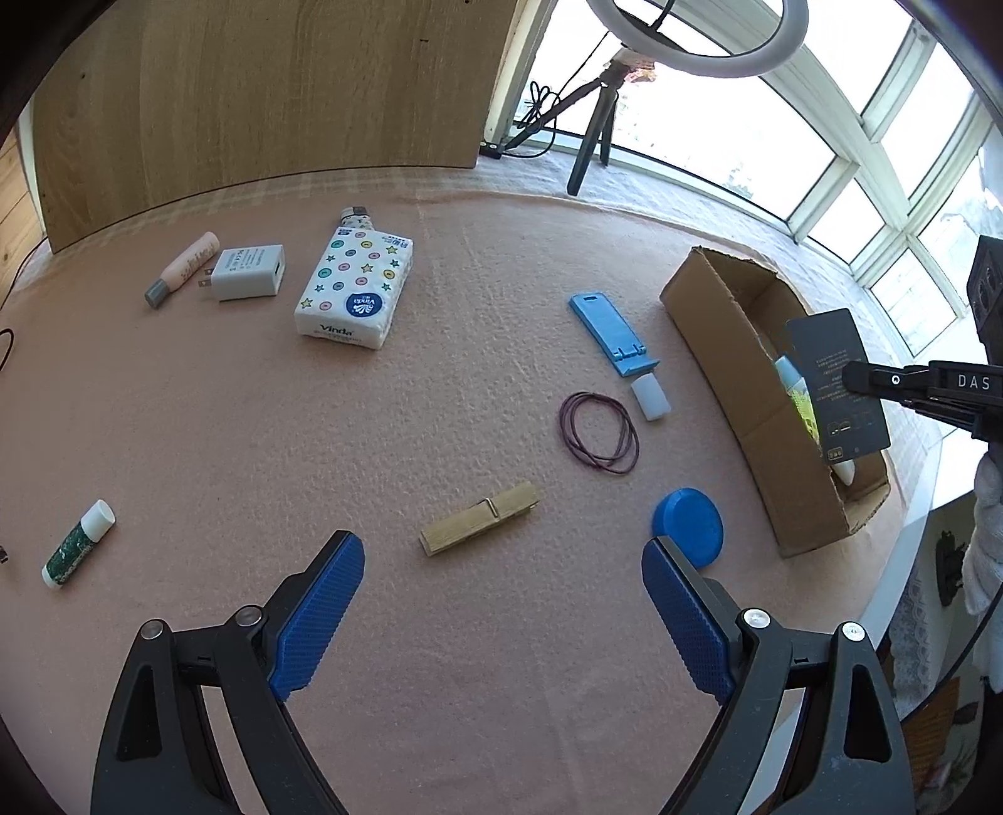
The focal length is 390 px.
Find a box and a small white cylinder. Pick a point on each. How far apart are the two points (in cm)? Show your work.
Box: pixel (727, 351), depth ≈ 25.6 cm
Small white cylinder: pixel (650, 396), depth ≈ 24.4 cm
Offset in the image plane ≈ 8.3 cm
Depth offset = 25.6 - 24.4 = 1.2 cm
Straight-line distance = √(offset in the image plane² + depth offset²) = √(8.3² + 1.2²) = 8.4 cm
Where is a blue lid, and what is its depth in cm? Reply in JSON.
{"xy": [687, 520], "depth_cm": 20.1}
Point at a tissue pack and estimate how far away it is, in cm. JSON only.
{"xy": [357, 285], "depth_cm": 19.7}
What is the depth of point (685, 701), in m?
0.159
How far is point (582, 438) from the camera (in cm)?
22.5
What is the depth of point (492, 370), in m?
0.231
